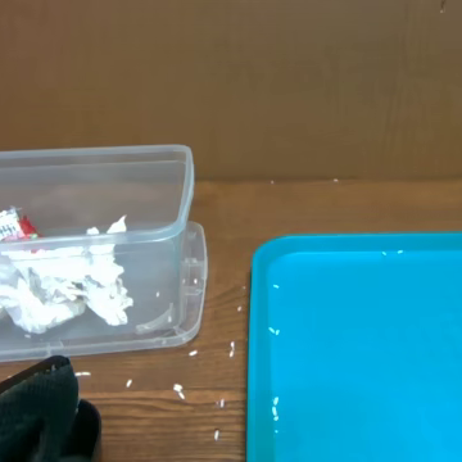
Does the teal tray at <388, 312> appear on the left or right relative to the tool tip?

Right.

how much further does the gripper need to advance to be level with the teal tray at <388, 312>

22.7 cm.

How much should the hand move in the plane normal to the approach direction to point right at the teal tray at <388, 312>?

Right: 9.7 cm, then down: 15.2 cm.

